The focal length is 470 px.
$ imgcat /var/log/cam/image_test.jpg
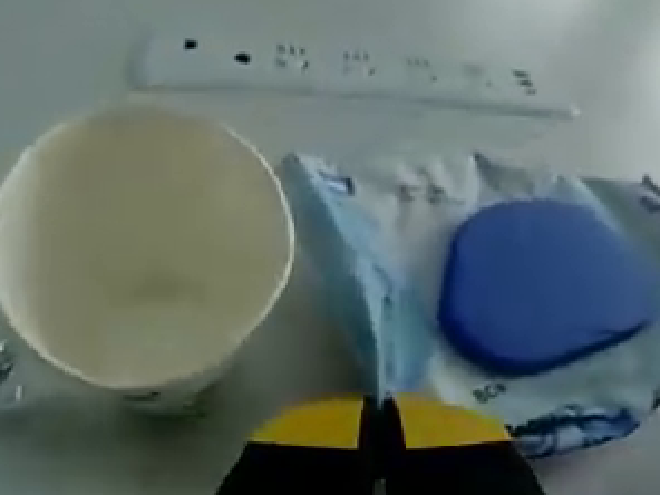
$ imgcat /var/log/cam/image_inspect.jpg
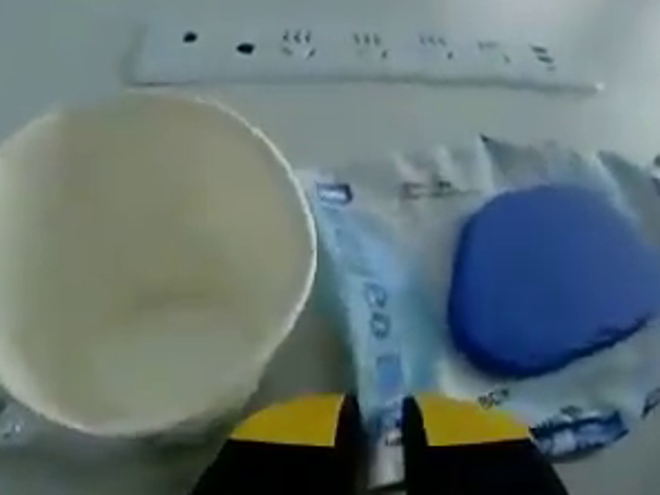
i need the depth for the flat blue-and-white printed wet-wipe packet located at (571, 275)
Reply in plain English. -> Somewhere near 16.3 cm.
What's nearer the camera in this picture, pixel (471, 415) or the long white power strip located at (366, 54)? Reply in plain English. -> Pixel (471, 415) sits closer.
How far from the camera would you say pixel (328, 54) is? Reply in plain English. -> I'd say 24.0 cm.
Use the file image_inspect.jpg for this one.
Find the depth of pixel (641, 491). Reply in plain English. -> The camera is 13.3 cm from pixel (641, 491).
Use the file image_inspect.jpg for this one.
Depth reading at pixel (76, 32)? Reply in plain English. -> About 24.2 cm.
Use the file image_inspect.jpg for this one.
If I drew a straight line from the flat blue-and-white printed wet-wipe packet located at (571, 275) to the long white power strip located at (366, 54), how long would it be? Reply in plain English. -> 15.9 cm
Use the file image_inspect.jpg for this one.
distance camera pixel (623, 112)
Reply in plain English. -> Pixel (623, 112) sits about 23.6 cm away.
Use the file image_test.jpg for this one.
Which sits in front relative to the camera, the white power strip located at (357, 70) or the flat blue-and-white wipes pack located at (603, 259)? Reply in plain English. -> It looks like the flat blue-and-white wipes pack is nearer.
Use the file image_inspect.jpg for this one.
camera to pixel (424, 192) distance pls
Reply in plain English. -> 18.4 cm, roughly.
